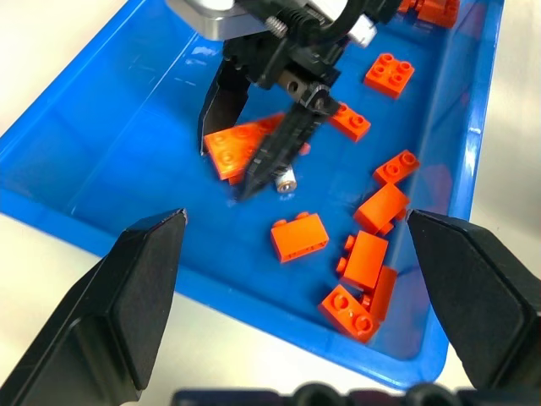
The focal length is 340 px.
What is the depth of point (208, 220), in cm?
20.2
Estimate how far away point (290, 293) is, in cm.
18.5
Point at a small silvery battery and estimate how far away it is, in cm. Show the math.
Location: (286, 179)
Edge pixels: (276, 184), (295, 178)
Size in pixels = √((295 − 276)² + (184 − 178)²) = 20 px
Real size ≈ 1.2 cm
Distance from the camera = focal length × real size ÷ size in pixels = 340 × 1.2 ÷ 20 = 20.4 cm
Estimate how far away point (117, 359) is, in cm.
6.4
